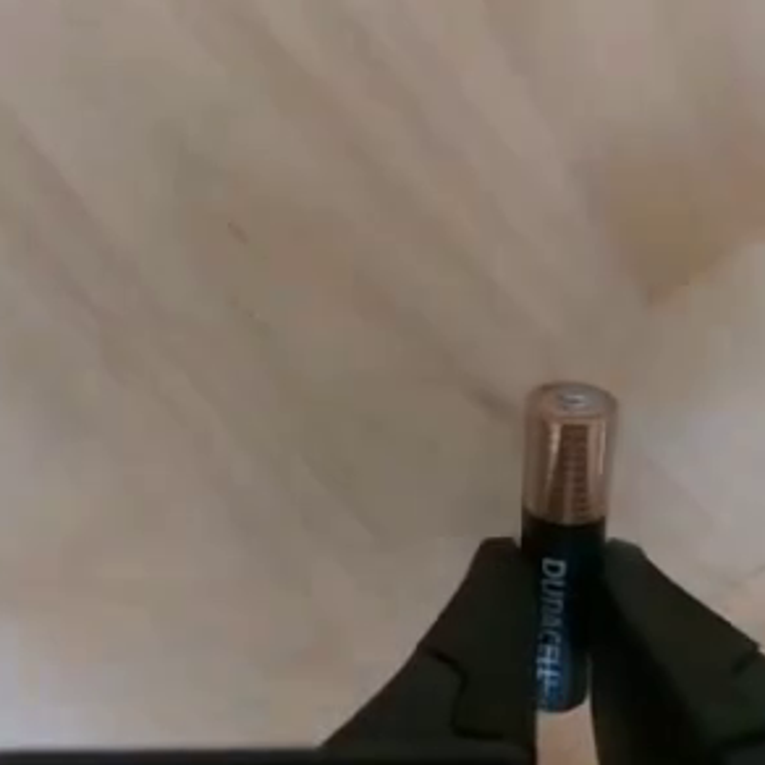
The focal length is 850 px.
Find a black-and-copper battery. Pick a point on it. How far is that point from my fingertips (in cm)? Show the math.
Where the fingertips would meet: at (564, 572), depth ≈ 10.9 cm
Black-and-copper battery: at (569, 407), depth ≈ 9.5 cm
Ahead = object depth − fingertip depth = 9.5 − 10.9 = -1.4 cm
Right of the fingertips ≈ -0.1 cm
Down from the fingertips ≈ -2.1 cm
Straight-line distance = √(ahead² + right² + down²) = √((-1.4)² + (-0.1)² + (-2.1)²) = 2.5 cm
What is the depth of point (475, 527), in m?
0.11
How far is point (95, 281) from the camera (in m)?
0.09
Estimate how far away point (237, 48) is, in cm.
8.2
